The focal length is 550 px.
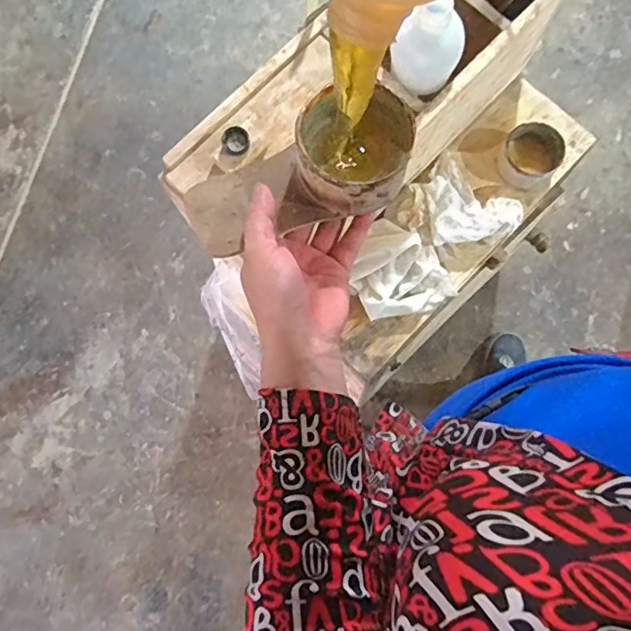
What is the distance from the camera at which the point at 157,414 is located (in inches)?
51.80

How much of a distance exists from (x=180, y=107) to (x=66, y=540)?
1.100 meters

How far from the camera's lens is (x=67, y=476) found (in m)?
1.291

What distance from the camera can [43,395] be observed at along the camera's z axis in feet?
4.345

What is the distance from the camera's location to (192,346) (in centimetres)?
135.7

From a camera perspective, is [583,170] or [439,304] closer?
[439,304]

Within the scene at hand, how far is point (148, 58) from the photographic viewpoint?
58.36 inches

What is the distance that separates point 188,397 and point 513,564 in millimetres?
1194

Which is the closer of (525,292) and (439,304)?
(439,304)

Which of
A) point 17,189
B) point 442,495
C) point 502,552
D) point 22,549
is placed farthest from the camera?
point 17,189

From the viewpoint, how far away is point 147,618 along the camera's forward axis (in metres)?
1.225

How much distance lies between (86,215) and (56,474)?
637mm

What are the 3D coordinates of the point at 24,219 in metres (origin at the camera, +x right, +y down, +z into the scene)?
(-0.747, -0.246, 1.413)

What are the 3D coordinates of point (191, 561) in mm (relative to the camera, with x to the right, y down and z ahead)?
(-277, 548, 1253)

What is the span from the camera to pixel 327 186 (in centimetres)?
37.2

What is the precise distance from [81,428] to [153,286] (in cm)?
37.7

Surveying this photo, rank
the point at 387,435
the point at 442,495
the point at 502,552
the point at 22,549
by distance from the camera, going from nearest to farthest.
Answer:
the point at 502,552
the point at 442,495
the point at 387,435
the point at 22,549

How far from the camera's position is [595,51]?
4.902 ft

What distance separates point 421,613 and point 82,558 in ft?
4.150

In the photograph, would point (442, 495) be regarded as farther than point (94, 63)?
No

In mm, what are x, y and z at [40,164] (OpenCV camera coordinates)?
(-714, -392, 1425)

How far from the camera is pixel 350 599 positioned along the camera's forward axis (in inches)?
13.29

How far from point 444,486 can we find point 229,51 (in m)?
1.482
